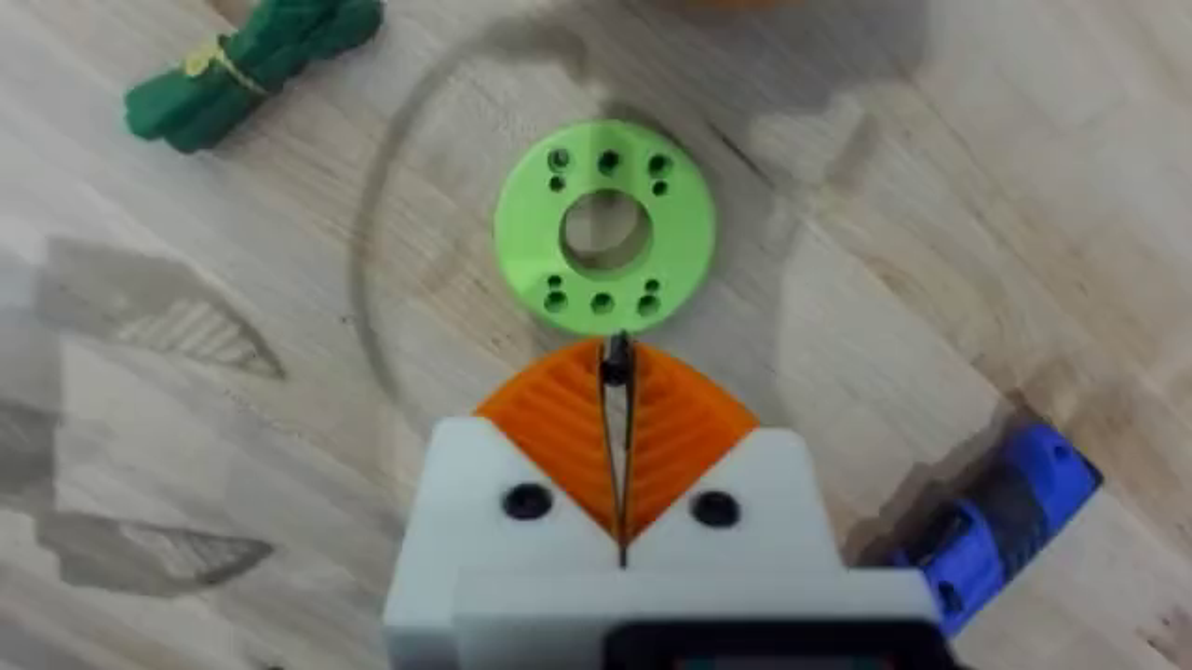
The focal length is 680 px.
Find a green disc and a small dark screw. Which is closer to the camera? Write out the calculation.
Green disc: at (602, 157), depth ≈ 26.6 cm
Small dark screw: at (528, 501), depth ≈ 14.4 cm
Comparison: 14.4 < 26.6
Closer to the camera: small dark screw
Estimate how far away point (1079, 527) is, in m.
0.353
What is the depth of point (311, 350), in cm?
30.5
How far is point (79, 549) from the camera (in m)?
0.337
